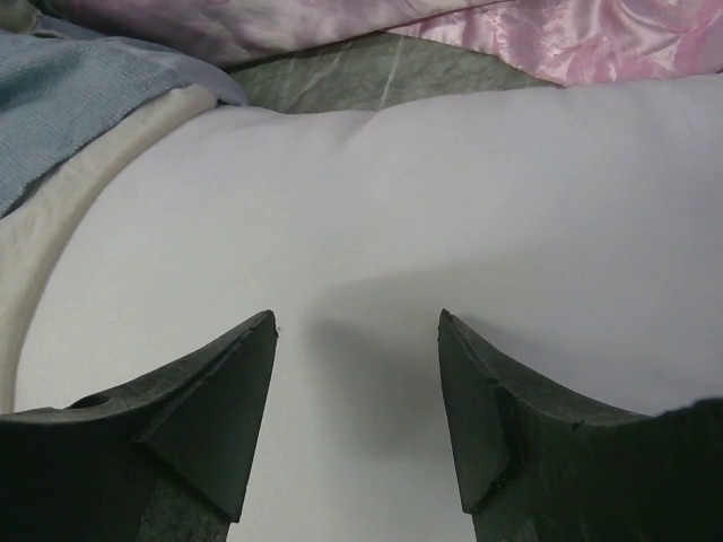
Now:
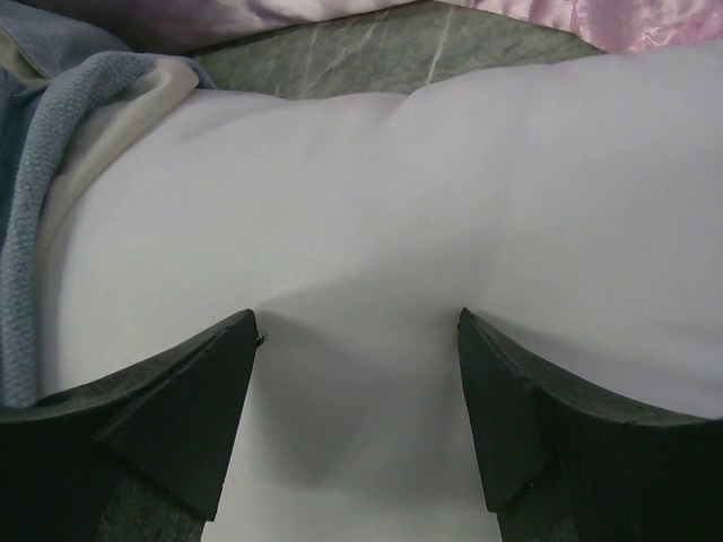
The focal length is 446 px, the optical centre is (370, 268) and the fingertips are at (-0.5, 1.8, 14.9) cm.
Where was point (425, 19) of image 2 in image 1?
[381, 48]
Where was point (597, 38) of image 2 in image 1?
[514, 60]
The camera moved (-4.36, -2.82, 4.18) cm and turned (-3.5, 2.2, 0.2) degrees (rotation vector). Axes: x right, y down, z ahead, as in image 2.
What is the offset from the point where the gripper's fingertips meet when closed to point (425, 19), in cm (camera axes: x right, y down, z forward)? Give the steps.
In image 1: (381, 48)
Lens distortion: small
Corrected for the turn = (381, 48) rotated by (3.5, -2.2, -0.2) degrees = (363, 13)
Shift in x = 363 − 425 = -62 px
Pixels from centre = 363 − 370 = -7 px
Depth = (focal length × move right − pixels from centre × move ahead) ÷ shift = (446 × (-4.36) − (-7) × 4.18) ÷ (-62) = (-1944.56 − (-29.26)) ÷ (-62) = -1915.3 ÷ (-62) = 30.9 cm
Right of the camera ≈ 3.8 cm
Down from the camera ≈ -17.5 cm
Offset = (right, down, depth) − fingertips = (3.8, -17.5, 30.9) − (-0.5, 1.8, 14.9) = (4.3, -19.3, 16.0) cm
Would closing now pinch that exact spot? no
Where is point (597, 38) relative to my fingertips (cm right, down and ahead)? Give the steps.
In image 1: (514, 60)
Lens distortion: small
Corrected for the turn = (514, 60) rotated by (3.5, -2.2, -0.2) degrees = (499, 28)
Shift in x = 499 − 597 = -98 px
Pixels from centre = 499 − 370 = 129 px
Depth = (focal length × move right − pixels from centre × move ahead) ÷ shift = (446 × (-4.36) − 129 × 4.18) ÷ (-98) = (-1944.56 − 539.22) ÷ (-98) = -2483.78 ÷ (-98) = 25.3 cm
Right of the camera ≈ 13.0 cm
Down from the camera ≈ -13.2 cm
Offset = (right, down, depth) − fingertips = (13.0, -13.2, 25.3) − (-0.5, 1.8, 14.9) = (13.5, -15.0, 10.4) cm
Would closing now pinch that exact spot? no
